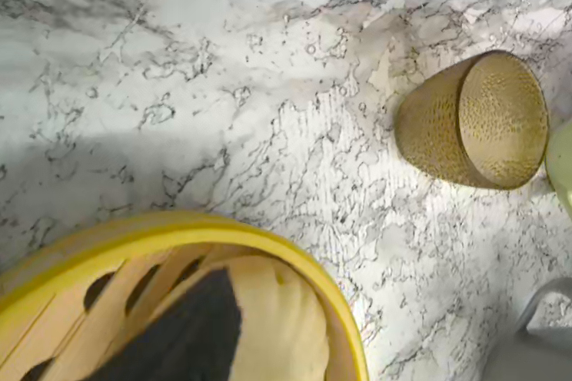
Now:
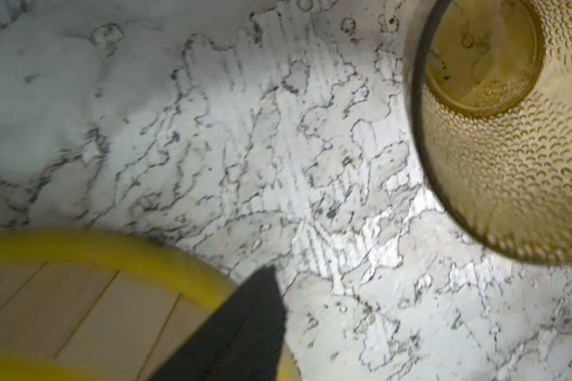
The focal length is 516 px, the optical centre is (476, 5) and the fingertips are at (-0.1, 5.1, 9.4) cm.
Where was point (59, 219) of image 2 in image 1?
[192, 205]
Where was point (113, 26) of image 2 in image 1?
[246, 88]
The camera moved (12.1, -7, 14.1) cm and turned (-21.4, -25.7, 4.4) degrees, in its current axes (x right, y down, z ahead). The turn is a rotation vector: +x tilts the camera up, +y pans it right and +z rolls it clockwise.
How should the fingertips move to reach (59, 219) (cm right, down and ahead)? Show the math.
In image 1: (192, 205)
Lens distortion: small
Without the rotation = (192, 205) rotated by (21.4, 25.7, -4.4) degrees = (465, -1)
Shift in x = 465 - 59 = 406 px
Pixels from centre = 465 - 476 = -11 px
Depth = (focal length * move right - pixels from centre * move ahead) / shift = (516 * 12.1 - (-11) * 14.1) / 406 = (6243.6 - (-155.1)) / 406 = 6398.7 / 406 = 15.8 cm
Right of the camera ≈ -12.9 cm
Down from the camera ≈ 6.1 cm
Offset = (right, down, depth) - fingertips = (-12.9, 6.1, 15.8) - (-0.1, 5.1, 9.4) = (-12.8, 1.0, 6.4) cm
Is that point where the fingertips would close? no
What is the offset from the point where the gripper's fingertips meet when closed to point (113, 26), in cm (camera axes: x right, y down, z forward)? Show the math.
In image 1: (246, 88)
Lens distortion: small
Without the rotation = (246, 88) rotated by (21.4, 25.7, -4.4) degrees = (492, -101)
Shift in x = 492 - 113 = 379 px
Pixels from centre = 492 - 476 = 16 px
Depth = (focal length * move right - pixels from centre * move ahead) / shift = (516 * 12.1 - 16 * 14.1) / 379 = (6243.6 - 225.6) / 379 = 6018 / 379 = 15.9 cm
Right of the camera = (x - centre x) * depth / focal length = (113 - 476) * 15.9 / 516 = -11.2 cm
Down from the camera = (y - centre y) * depth / focal length = (26 - 5) * 15.9 / 516 = 0.6 cm
Offset = (right, down, depth) - fingertips = (-11.2, 0.6, 15.9) - (-0.1, 5.1, 9.4) = (-11.1, -4.5, 6.5) cm
Is that point where the fingertips would close? no
